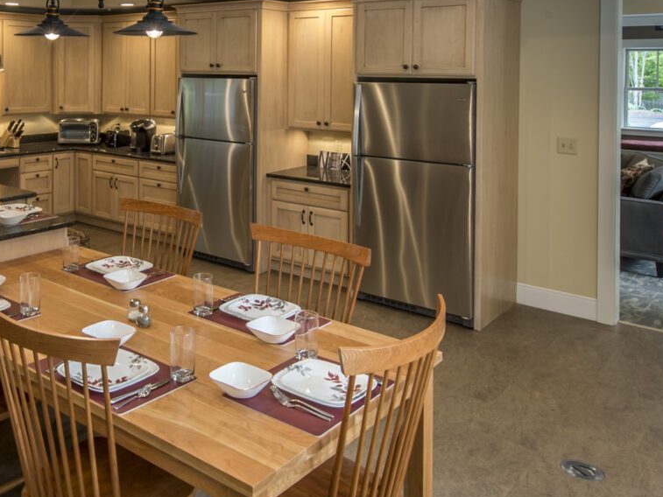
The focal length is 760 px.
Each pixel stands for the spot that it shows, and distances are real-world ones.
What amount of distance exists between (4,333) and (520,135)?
184 inches

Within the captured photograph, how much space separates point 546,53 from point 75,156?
4648 millimetres

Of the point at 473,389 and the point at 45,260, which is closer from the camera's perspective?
the point at 45,260

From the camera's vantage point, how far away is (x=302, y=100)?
6.49m

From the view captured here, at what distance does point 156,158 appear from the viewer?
7.17 meters

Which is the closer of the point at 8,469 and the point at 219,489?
the point at 219,489

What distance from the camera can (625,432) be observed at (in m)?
4.11

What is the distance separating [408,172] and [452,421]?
6.74 ft

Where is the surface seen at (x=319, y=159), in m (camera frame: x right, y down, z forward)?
(-0.15, -0.78, 6.69)

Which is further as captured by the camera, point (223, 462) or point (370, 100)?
point (370, 100)

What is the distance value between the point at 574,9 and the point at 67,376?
4800mm

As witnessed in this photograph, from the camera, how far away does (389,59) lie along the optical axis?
18.2 feet

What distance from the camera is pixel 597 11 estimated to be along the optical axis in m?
5.50

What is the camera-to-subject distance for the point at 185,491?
87.3 inches

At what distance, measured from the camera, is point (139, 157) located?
7267 millimetres

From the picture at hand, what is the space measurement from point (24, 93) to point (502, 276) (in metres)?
4.93

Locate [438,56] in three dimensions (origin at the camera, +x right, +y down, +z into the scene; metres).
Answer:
(0.67, -1.31, 5.34)

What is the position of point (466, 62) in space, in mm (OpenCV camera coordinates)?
(833, -1233, 5242)

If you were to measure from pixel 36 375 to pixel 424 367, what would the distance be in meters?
1.07

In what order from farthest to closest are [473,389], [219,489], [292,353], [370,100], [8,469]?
1. [370,100]
2. [473,389]
3. [8,469]
4. [292,353]
5. [219,489]

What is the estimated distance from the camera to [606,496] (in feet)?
11.4

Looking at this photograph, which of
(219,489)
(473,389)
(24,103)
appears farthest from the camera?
(24,103)

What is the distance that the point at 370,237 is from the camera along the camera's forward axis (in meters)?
5.80
